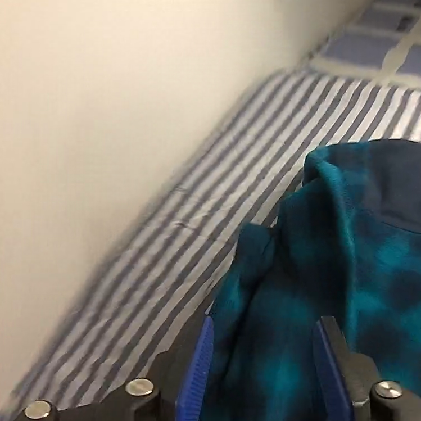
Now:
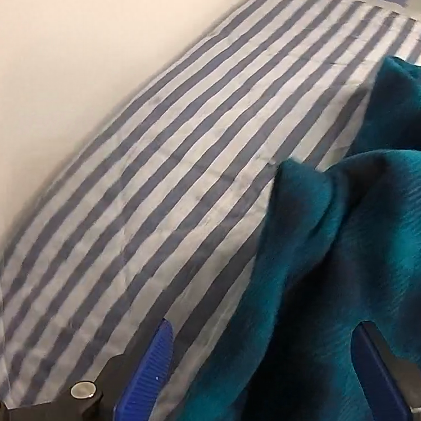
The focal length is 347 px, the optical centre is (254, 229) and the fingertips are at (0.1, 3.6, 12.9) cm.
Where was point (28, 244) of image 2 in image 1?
[102, 291]
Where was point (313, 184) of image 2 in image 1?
[259, 236]
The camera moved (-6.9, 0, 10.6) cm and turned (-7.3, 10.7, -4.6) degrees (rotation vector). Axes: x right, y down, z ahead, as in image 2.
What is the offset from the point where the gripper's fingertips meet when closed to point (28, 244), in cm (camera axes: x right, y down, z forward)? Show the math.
Match in image 1: (102, 291)
Lens distortion: too large to triangulate
Depth by eye ≈ 21.3 cm
Right of the camera ≈ -16.4 cm
Down from the camera ≈ 1.1 cm
From the fingertips = (right, down, depth) - fingertips = (-16.4, 1.1, 21.3) - (0.1, 3.6, 12.9) = (-16.5, -2.5, 8.4) cm
Is that point where the fingertips would close? no
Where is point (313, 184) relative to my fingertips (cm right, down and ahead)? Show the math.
Match in image 1: (259, 236)
Lens distortion: small
With the camera's turn undone = (259, 236) rotated by (7.3, -10.7, 4.6) degrees = (195, 189)
Parallax in x = 195 - 313 = -118 px
Pixels from centre = 195 - 254 = -59 px
Depth = (focal length × move right - pixels from centre × move ahead) / parallax = (347 × (-6.9) - (-59) × 10.6) / (-118) = (-2394.3 - (-625.4)) / (-118) = -1768.9 / (-118) = 15.0 cm
Right of the camera = (x - centre x) × depth / focal length = (313 - 254) × 15.0 / 347 = 2.6 cm
Down from the camera = (y - centre y) × depth / focal length = (184 - 229) × 15.0 / 347 = -1.9 cm
From the fingertips = (right, down, depth) - fingertips = (2.6, -1.9, 15.0) - (0.1, 3.6, 12.9) = (2.5, -5.5, 2.1) cm
Is that point where the fingertips would close? no
